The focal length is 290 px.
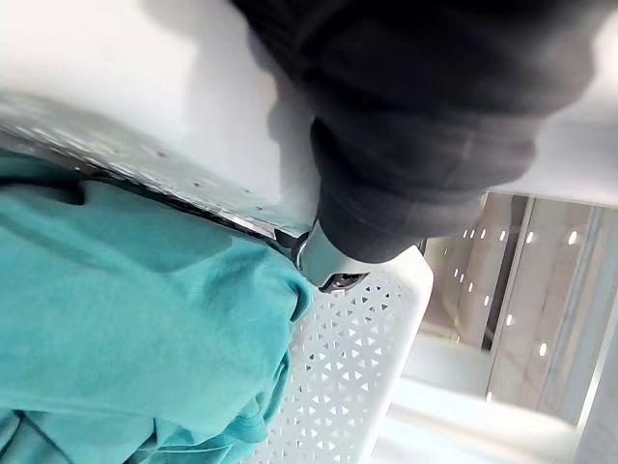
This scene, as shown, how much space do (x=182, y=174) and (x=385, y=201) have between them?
6.0 centimetres

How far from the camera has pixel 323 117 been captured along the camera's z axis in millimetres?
60

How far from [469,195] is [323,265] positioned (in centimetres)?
5.7

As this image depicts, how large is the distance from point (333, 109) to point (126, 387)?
11.8 cm

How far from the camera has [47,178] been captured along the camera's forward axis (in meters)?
0.10

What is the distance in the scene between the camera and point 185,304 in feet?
0.39

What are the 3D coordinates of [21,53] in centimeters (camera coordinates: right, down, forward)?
(-4.9, -3.1, 4.7)

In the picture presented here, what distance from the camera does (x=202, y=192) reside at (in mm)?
102

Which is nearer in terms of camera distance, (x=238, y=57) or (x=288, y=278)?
(x=238, y=57)

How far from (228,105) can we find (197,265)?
0.249ft

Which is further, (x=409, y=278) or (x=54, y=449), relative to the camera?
(x=409, y=278)

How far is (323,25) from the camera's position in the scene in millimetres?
46

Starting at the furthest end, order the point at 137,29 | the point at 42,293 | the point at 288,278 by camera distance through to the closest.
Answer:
the point at 288,278 > the point at 42,293 > the point at 137,29

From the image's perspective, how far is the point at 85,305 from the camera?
0.10 m

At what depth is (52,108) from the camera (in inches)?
2.37

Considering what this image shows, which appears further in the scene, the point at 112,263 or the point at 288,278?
the point at 288,278

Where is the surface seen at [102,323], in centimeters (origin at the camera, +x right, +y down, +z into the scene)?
(-7.5, 2.9, 10.2)

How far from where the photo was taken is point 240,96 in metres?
0.07

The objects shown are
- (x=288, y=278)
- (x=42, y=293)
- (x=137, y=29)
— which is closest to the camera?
(x=137, y=29)

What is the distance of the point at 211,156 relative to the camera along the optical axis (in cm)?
7.0

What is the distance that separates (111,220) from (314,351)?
0.579ft

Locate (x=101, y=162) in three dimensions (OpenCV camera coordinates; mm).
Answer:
(-77, -28, 104)

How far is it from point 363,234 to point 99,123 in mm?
67
